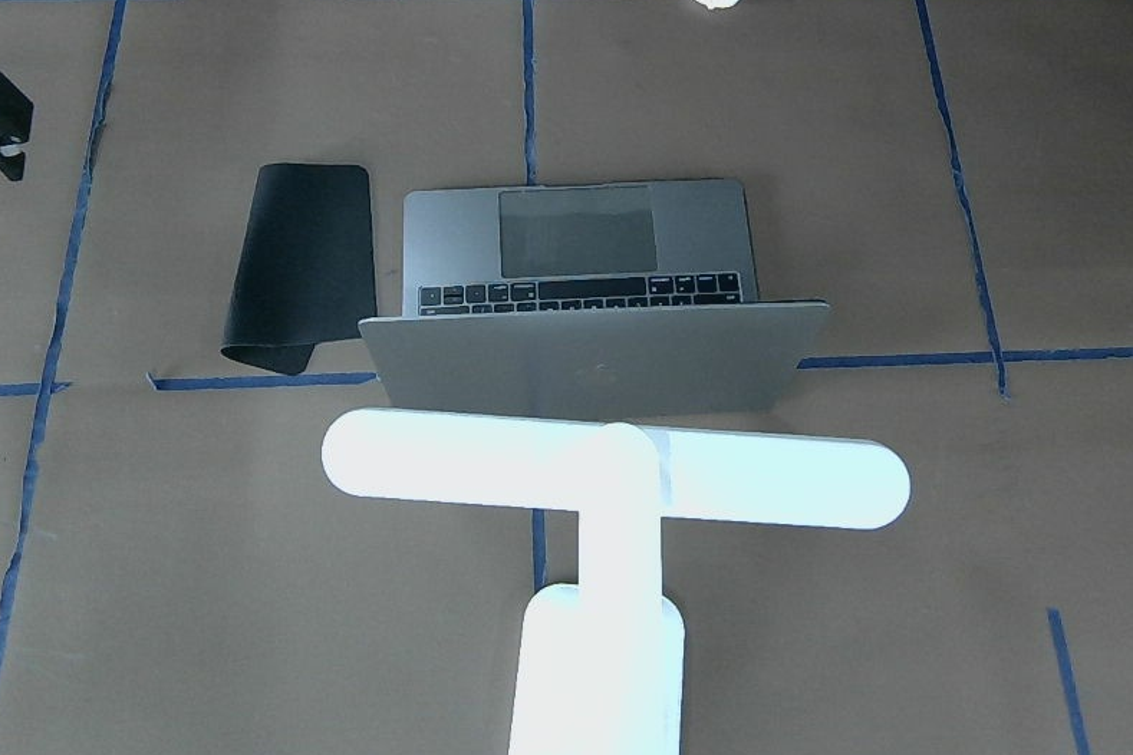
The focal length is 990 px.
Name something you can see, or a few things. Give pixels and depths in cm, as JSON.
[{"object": "white desk lamp", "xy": [600, 665], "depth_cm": 42.1}]
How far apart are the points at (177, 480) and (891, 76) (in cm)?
73.8
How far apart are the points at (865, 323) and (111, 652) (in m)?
0.651
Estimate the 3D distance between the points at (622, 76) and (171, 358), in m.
0.477
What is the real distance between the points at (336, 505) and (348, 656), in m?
0.111
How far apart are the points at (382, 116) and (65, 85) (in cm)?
29.7
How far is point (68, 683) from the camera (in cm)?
72.4
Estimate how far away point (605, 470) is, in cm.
46.3
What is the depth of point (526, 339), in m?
0.652
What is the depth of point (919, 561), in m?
0.784
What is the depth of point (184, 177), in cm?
89.3
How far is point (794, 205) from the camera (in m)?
0.913
